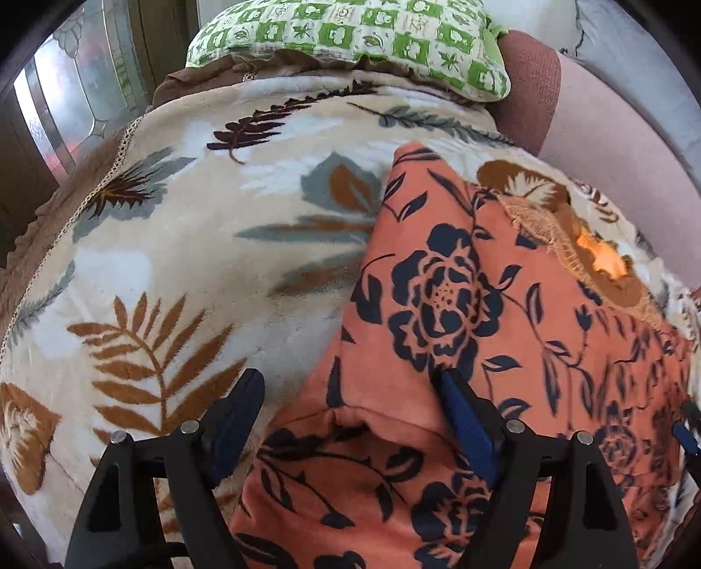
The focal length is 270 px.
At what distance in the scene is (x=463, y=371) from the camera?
0.369 ft

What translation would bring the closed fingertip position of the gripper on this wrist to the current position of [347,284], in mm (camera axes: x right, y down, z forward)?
(-1, -44, 19)

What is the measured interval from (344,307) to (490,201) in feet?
0.452

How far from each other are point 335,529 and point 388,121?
327mm

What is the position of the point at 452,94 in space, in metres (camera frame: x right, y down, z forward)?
(0.133, -0.266, 0.252)

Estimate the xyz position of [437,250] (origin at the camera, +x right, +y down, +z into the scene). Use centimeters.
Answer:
(4.2, -2.4, 12.3)

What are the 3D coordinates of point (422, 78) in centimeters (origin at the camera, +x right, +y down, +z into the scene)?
(8.9, -27.2, 23.5)

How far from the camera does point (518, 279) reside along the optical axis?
0.141m

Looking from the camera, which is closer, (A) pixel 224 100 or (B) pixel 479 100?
(A) pixel 224 100

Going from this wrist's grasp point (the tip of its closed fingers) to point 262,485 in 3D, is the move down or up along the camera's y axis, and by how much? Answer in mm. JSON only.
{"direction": "down", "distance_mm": 37}

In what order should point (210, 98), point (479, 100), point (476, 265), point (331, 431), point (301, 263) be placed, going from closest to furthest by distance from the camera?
point (331, 431) → point (476, 265) → point (301, 263) → point (210, 98) → point (479, 100)

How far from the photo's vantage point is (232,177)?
18.6 cm

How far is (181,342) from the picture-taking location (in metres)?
0.122

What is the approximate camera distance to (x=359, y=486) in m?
0.088

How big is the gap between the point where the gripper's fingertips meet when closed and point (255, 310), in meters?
0.057

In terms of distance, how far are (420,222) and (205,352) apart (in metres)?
0.127

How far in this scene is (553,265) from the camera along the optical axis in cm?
15.0

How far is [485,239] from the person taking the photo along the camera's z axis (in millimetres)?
149

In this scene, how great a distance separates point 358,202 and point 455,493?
186mm

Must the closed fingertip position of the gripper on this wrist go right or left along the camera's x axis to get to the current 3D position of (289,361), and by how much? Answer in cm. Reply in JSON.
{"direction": "left", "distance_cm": 2.8}

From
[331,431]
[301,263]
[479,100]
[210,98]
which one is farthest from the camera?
[479,100]

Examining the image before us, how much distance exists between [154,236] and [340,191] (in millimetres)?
143

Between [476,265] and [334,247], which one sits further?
[334,247]

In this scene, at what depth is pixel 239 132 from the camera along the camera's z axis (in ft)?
0.712

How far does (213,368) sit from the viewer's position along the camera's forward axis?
11.8 centimetres

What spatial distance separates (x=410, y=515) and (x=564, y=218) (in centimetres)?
27.7

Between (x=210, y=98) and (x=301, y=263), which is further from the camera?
(x=210, y=98)
